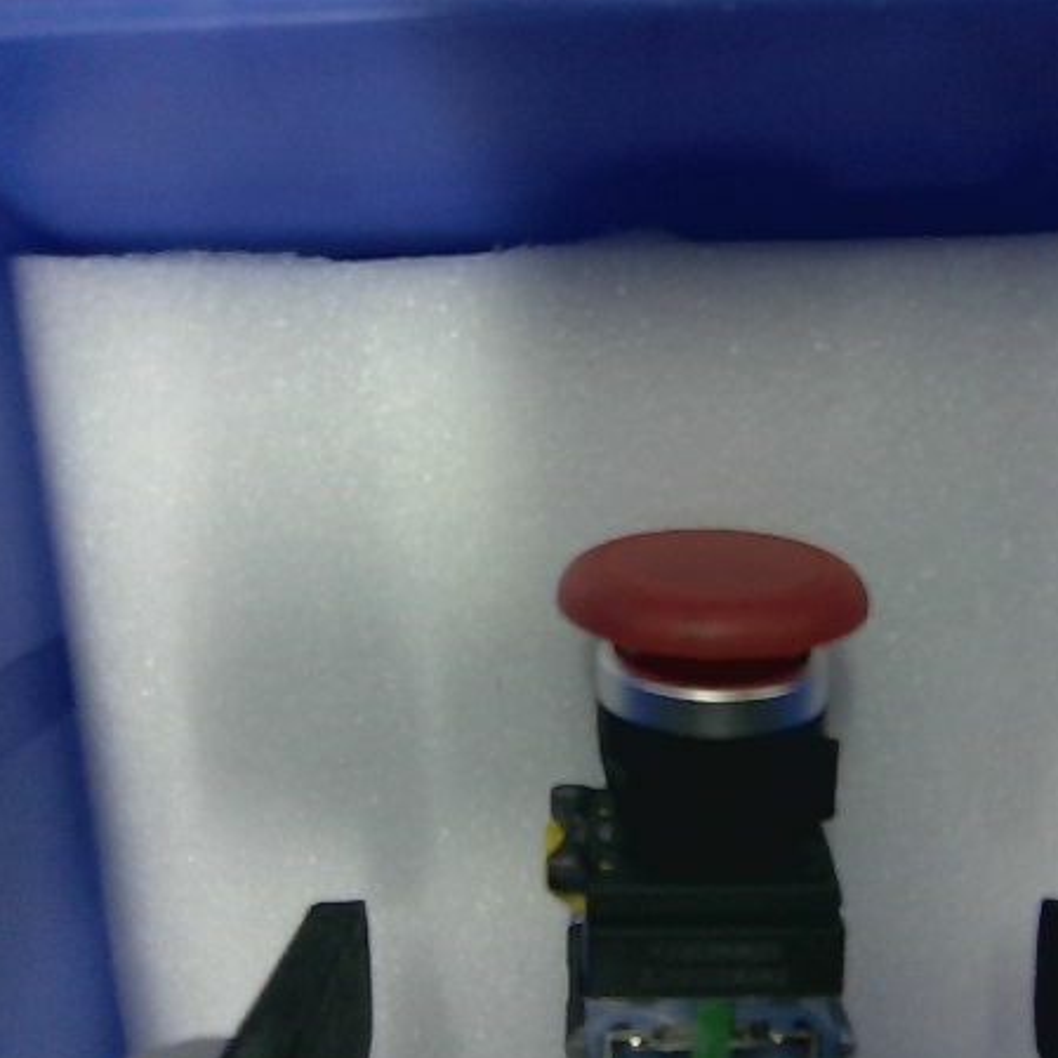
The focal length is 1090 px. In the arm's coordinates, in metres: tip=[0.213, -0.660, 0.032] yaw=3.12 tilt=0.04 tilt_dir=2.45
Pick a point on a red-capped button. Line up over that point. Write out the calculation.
Red-capped button: at (729, 602)
Where the gripper would land: (713, 921)
Error right in the image ~ 0.000 m
Error up in the image ~ 0.053 m
Image right, in the arm's axes = (cos(yaw), sin(yaw)) = (cos(3.12), sin(3.12)) = (-1.000, 0.022)
Image up, in the arm's axes = (-sin(yaw), cos(yaw)) = (-0.022, -1.000)
Move = error right * image right + error up * image up = 0.000 * (-1.000, 0.022) + 0.053 * (-0.022, -1.000) = (-0.001, -0.053) m
New position = tip + move = (0.213, -0.660) + (-0.001, -0.053) = (0.212, -0.713) m
Length of the move = sqrt((-0.001)**2 + (-0.053)**2) = 0.053 m
Lined up before moving (within 0.02 m)? 0.053 >= 0.02, so no
